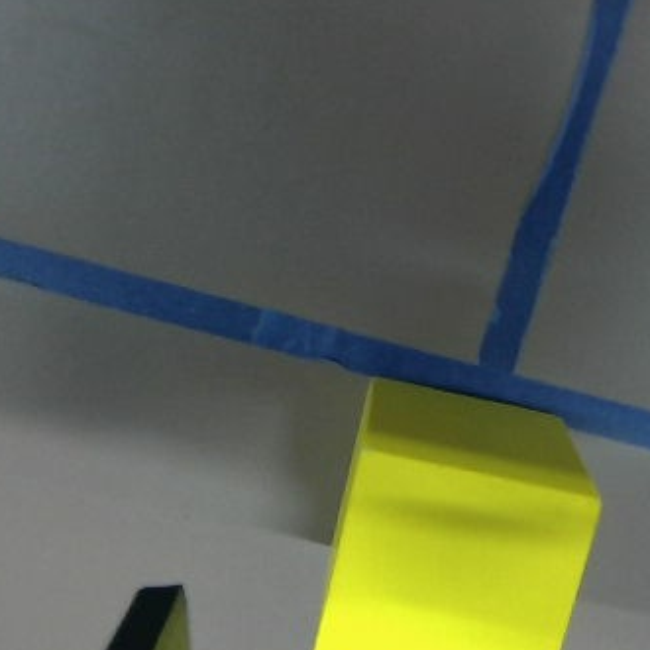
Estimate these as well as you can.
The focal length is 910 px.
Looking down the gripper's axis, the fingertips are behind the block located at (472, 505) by 0.9in.
